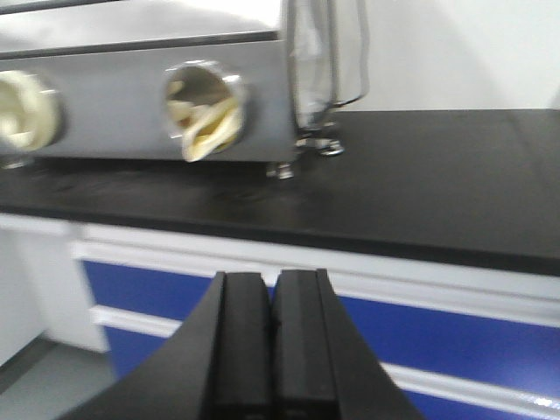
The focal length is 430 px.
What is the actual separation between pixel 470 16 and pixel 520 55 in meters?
0.15

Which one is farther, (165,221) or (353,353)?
(165,221)

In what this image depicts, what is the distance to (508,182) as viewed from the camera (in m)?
0.65

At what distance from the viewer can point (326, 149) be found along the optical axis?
870mm

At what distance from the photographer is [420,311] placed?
0.56 meters

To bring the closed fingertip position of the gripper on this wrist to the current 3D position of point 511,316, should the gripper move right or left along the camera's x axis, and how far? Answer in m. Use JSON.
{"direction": "right", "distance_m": 0.288}

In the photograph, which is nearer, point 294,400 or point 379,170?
point 294,400

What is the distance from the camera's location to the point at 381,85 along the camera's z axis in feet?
3.81

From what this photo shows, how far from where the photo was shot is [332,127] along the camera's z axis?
104.8 centimetres

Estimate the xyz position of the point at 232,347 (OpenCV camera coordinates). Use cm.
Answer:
(-0.7, 3.1, 8.4)

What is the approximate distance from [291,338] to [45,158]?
3.435 feet

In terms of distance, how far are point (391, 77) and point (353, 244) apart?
0.73 m

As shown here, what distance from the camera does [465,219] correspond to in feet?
1.84

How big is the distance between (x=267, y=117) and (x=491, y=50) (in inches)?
26.35

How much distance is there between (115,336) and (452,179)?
26.35 inches

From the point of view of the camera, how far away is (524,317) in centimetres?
51.4

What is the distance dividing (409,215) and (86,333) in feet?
4.16

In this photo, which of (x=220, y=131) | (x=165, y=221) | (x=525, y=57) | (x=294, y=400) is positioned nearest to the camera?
(x=294, y=400)

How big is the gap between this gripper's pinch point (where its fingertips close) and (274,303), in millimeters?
7

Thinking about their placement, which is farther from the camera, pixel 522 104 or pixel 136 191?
pixel 522 104

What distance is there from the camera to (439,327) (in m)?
0.56

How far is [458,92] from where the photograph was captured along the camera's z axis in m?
1.11

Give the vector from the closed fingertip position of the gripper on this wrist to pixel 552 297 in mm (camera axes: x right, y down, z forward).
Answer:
(318, 91, 368)

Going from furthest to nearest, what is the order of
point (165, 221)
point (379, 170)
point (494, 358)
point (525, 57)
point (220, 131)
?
point (525, 57)
point (379, 170)
point (220, 131)
point (165, 221)
point (494, 358)

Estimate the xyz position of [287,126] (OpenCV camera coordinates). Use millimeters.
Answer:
(29, -104, 708)

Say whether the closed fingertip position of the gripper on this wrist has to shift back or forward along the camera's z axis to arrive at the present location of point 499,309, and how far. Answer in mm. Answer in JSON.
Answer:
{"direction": "forward", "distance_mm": 401}

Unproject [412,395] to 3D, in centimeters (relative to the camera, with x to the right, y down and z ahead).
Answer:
(19.9, 28.6, 60.6)
